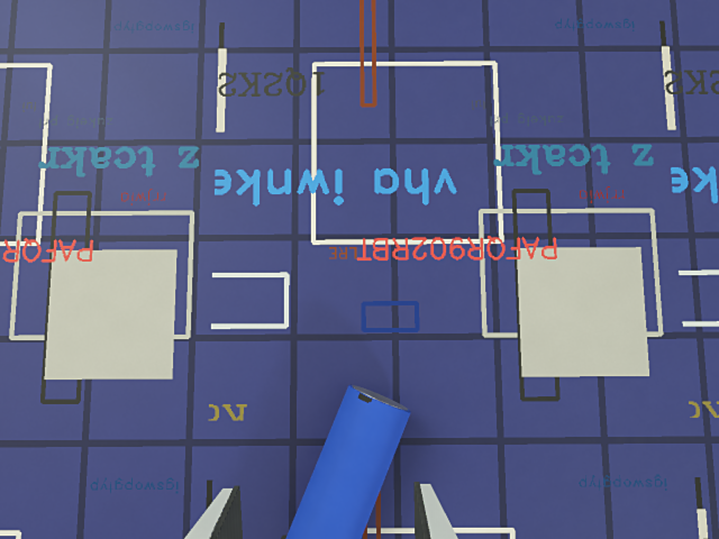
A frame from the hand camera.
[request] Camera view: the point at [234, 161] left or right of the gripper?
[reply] left
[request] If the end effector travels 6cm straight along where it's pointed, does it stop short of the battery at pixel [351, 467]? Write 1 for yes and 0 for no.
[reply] 0
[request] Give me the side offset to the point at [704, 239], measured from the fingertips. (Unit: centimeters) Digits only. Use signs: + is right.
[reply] 12.5
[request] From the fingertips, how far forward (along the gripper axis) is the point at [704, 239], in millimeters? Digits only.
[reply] 72
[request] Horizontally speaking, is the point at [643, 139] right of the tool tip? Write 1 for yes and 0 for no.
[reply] 1
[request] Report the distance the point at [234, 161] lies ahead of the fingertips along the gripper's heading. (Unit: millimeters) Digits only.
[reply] 77
